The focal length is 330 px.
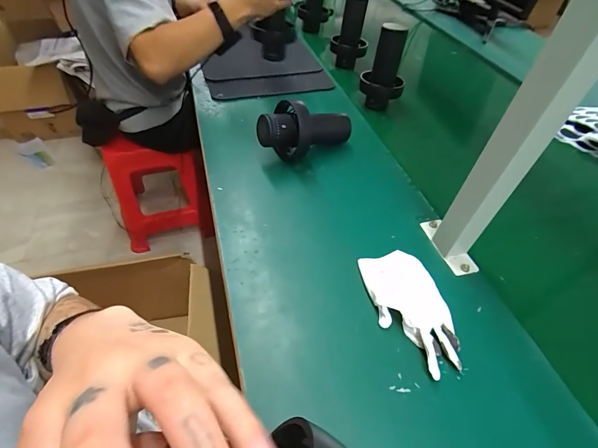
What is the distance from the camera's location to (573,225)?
0.711 metres

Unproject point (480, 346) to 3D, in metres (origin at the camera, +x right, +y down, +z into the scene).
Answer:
(0.220, 0.148, 0.396)

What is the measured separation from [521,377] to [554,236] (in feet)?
1.700

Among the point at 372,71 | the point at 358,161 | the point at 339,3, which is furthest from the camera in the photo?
the point at 339,3

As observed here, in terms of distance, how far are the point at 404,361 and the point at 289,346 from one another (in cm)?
13.3

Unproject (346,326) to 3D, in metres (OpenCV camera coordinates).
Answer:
(0.058, 0.126, 0.399)

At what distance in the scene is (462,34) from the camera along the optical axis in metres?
1.047

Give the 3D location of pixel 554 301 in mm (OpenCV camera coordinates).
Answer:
(597, 182, 761)

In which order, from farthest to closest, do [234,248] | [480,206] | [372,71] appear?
[372,71], [234,248], [480,206]

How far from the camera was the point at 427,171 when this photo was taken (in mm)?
1236

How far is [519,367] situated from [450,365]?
0.255ft

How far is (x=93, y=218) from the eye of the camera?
4.576 feet

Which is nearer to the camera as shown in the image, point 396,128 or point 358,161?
point 358,161

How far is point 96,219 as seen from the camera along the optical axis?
54.60 inches

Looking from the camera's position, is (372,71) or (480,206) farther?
(372,71)

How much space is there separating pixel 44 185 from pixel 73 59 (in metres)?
0.603

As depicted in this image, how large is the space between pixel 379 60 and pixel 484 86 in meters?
0.531

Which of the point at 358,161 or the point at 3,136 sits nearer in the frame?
the point at 358,161

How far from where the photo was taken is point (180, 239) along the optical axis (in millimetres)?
1354

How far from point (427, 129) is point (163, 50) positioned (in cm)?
90.4

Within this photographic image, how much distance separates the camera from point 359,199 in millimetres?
547

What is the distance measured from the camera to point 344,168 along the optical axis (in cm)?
60.1

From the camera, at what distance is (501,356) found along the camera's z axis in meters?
0.382
